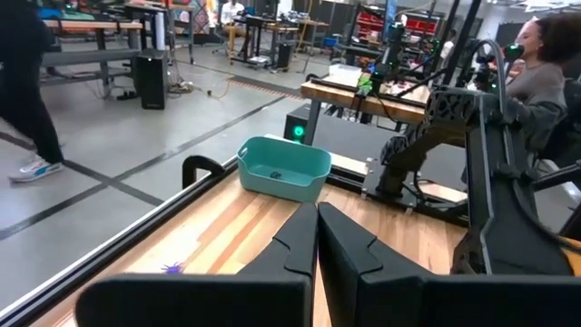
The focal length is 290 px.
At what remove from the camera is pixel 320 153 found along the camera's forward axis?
71.0cm

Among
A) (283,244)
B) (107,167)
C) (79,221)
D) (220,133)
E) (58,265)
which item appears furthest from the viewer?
(220,133)

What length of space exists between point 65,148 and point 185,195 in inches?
95.62

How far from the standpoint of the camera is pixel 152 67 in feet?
10.896

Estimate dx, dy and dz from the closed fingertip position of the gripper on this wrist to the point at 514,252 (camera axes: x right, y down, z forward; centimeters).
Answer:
(16.3, 4.8, 11.8)

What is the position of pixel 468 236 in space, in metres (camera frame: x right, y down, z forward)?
(0.154, 0.062, 0.254)

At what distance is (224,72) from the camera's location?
5385 millimetres

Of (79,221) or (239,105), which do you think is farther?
(239,105)

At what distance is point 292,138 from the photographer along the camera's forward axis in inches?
92.91

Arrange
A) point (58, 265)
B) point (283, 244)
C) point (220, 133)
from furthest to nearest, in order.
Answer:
point (220, 133), point (58, 265), point (283, 244)

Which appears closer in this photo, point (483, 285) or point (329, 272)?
point (483, 285)

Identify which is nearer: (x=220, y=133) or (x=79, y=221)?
(x=79, y=221)

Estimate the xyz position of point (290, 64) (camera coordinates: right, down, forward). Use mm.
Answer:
(-28, -2093, 6040)

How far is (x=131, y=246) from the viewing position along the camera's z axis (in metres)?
0.463

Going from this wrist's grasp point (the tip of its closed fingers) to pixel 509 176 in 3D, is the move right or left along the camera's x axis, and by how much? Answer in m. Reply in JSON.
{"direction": "right", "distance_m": 0.188}

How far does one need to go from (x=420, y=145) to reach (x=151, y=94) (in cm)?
354.1

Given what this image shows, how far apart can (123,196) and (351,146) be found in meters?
1.516

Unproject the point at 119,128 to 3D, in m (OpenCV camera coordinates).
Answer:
(-1.696, -0.366, 2.863)

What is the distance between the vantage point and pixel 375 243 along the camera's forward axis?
0.231 feet

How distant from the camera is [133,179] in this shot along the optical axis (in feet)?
7.029

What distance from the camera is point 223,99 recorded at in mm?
4091

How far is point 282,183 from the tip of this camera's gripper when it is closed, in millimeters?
517

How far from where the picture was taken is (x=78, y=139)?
2.546 metres

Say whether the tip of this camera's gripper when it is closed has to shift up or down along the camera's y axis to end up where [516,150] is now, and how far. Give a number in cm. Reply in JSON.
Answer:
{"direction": "up", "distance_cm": 3.4}

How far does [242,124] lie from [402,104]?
6.910 ft

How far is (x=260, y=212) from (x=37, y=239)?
1.581 meters

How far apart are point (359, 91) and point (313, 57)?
4.518 metres
